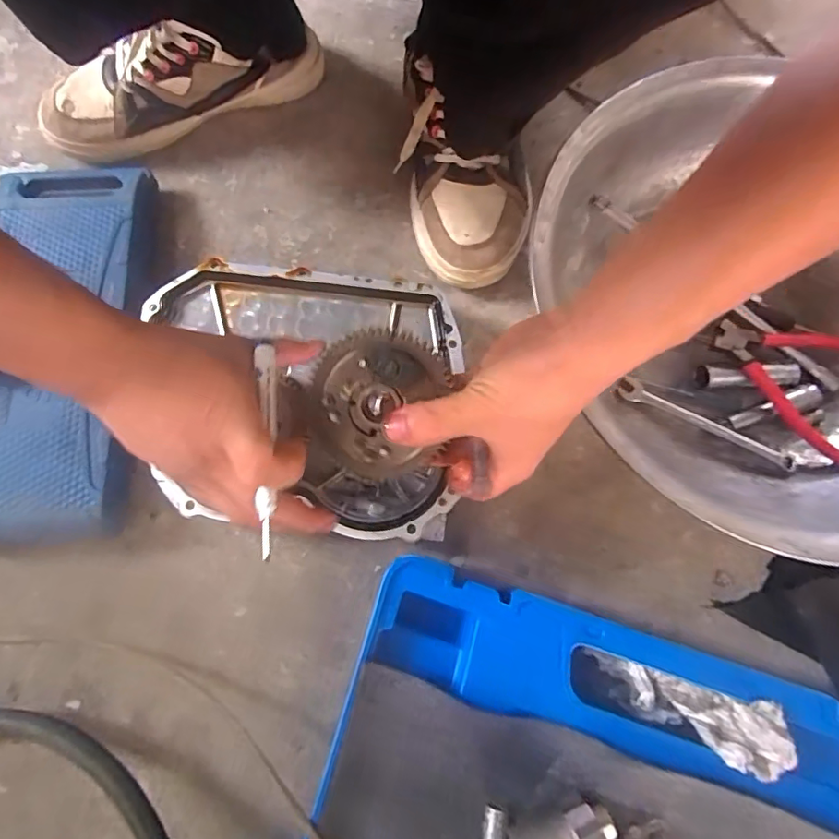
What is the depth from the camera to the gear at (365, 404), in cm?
32.2
